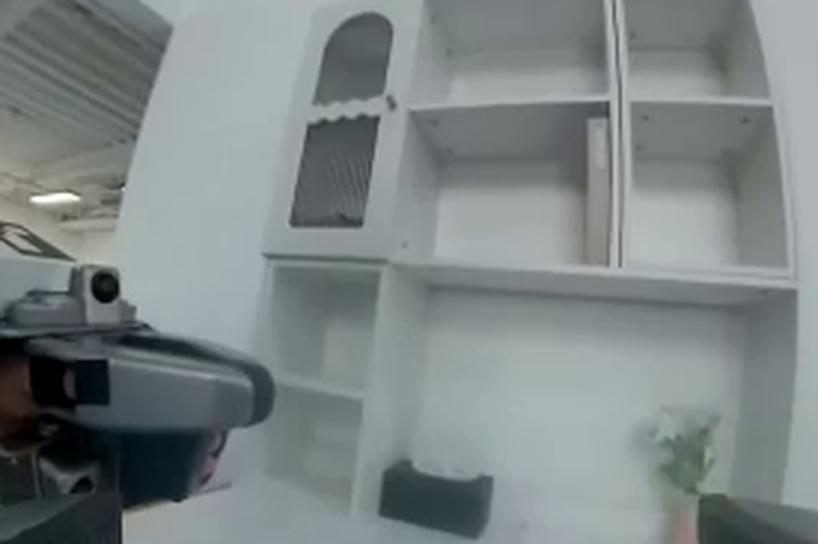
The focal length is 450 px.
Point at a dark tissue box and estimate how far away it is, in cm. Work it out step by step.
Location: (432, 494)
Opposite edges: (382, 485), (490, 509)
Size in the image = sqrt((490 - 382)^2 + (509 - 485)^2) = 111 px
Actual size ≈ 21.2 cm
Depth = focal length * actual size / size in the image = 450 * 21.2 / 111 = 85.9 cm
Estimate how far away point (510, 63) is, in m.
1.075
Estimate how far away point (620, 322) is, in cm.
88.0
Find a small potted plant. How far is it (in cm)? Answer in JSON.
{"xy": [679, 471], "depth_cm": 68.7}
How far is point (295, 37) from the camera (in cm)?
134.6
